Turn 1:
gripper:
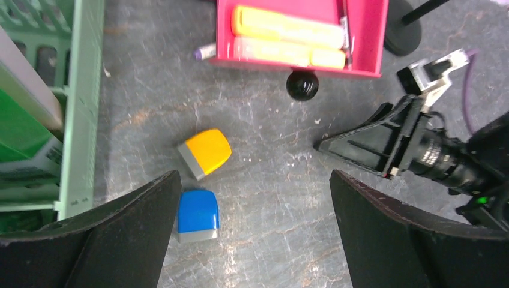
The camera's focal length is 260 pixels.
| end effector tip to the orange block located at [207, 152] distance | 14.5 cm |
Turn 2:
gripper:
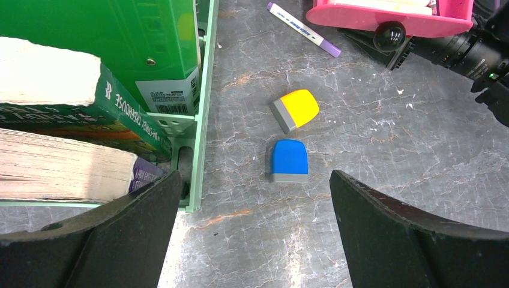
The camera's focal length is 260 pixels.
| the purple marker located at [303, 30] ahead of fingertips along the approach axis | 27.4 cm |
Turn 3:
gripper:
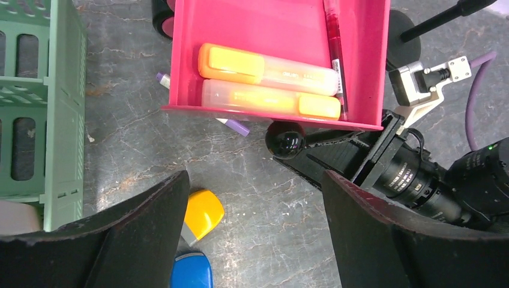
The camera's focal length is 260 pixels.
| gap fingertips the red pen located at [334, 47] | 14.8 cm |
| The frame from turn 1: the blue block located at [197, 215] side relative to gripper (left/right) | left |
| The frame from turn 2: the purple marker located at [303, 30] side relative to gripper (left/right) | right |
